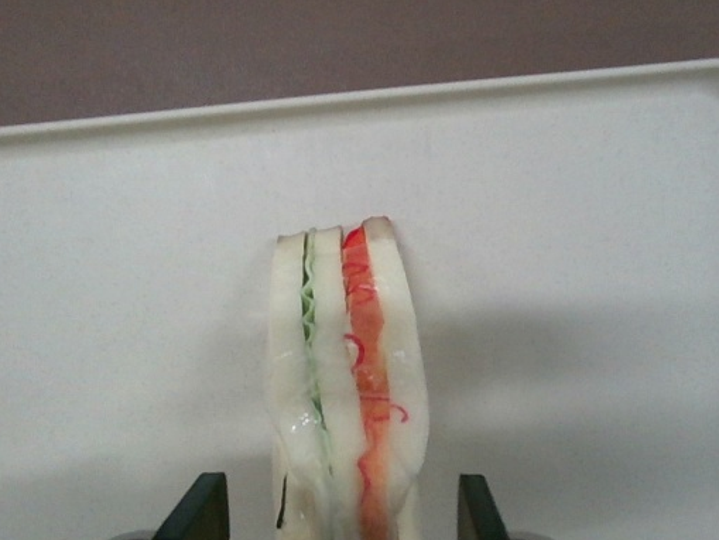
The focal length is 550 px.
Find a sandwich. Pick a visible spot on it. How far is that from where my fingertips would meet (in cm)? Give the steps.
Where the fingertips would meet: at (346, 494), depth ≈ 16.3 cm
Sandwich: at (348, 438), depth ≈ 16.0 cm
Ahead = object depth - fingertip depth = 16.0 - 16.3 = -0.3 cm
Right of the fingertips ≈ 0.1 cm
Down from the fingertips ≈ -1.7 cm
Total distance = sqrt(ahead^2 + right^2 + down^2) = sqrt((-0.3)^2 + 0.1^2 + (-1.7)^2) = 1.7 cm
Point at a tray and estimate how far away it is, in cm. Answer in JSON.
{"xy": [609, 255], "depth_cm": 23.1}
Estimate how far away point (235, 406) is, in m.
0.231
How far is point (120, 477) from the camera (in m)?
0.233
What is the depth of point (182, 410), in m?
0.230
